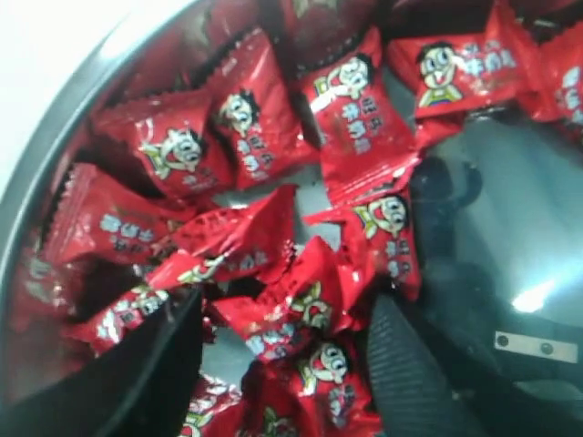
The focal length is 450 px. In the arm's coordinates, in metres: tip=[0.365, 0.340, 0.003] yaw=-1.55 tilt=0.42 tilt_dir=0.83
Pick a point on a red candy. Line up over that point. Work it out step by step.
Red candy: at (367, 141)
Where the gripper would land: (288, 318)
Gap right in the picture ≈ 0.019 m
Gap up in the picture ≈ 0.047 m
Picture right, in the arm's axes = (cos(yaw), sin(yaw)) = (cos(-1.55), sin(-1.55)) = (0.021, -1.000)
Picture up, in the arm's axes = (-sin(yaw), cos(yaw)) = (1.000, 0.021)
Move = gap right · picture right + gap up · picture up = 0.019 · (0.021, -1.000) + 0.047 · (1.000, 0.021) = (0.047, -0.018) m
Goal = tip + move = (0.365, 0.340) + (0.047, -0.018) = (0.412, 0.322) m
Length of the move = √(0.047² + (-0.018)²) = 0.050 m
Lined up already (within 0.02 m)? 0.050 ≥ 0.02, so no
